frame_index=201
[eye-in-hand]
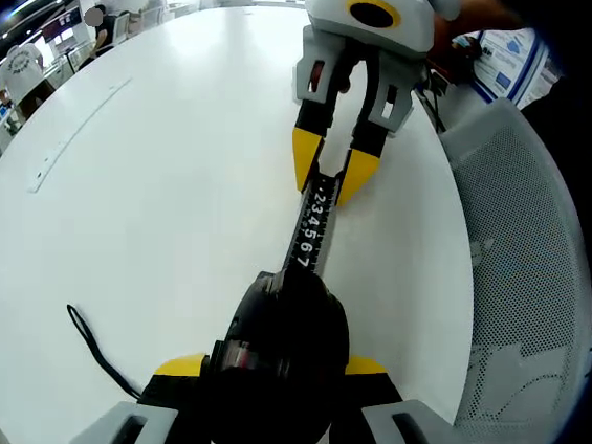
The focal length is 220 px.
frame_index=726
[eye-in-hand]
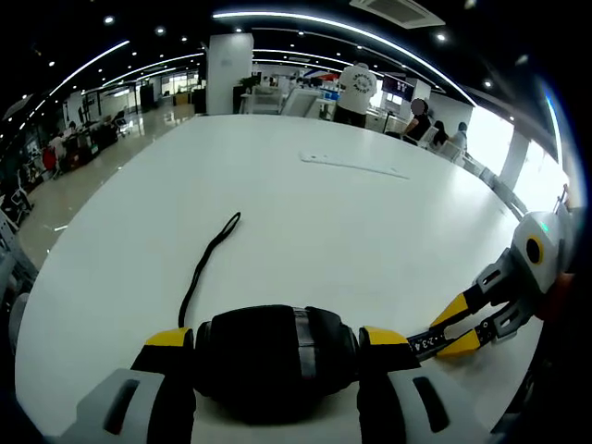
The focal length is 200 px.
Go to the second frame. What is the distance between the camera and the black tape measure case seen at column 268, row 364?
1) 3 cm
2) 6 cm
2)
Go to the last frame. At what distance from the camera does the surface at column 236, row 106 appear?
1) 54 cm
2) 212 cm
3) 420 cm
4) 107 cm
3)
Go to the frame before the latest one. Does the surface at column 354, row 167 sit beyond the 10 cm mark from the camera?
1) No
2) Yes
2)
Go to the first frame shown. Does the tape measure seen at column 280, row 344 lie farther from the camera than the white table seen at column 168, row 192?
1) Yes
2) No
2)
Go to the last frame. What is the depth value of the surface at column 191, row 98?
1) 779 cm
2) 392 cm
2)
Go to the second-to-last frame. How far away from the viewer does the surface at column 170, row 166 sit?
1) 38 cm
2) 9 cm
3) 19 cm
3)
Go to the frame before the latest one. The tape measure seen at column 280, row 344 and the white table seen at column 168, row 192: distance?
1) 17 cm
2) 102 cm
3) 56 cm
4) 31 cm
1)
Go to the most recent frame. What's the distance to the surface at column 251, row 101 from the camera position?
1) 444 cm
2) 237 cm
2)
